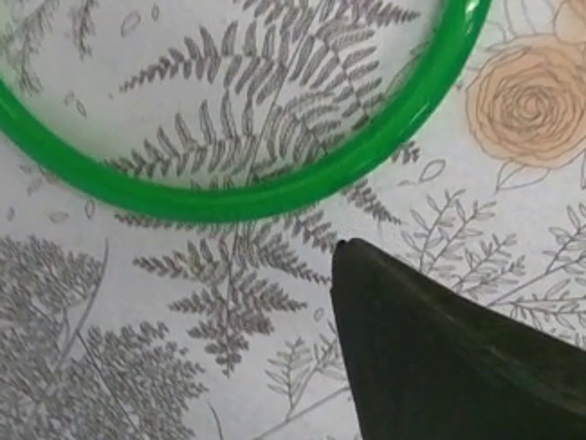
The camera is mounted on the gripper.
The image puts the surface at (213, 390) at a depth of 29.3 cm.
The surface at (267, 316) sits 28.3 cm from the camera.
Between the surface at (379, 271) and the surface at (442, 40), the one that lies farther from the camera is the surface at (442, 40).
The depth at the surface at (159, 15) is 24.8 cm.
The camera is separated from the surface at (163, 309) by 28.3 cm.
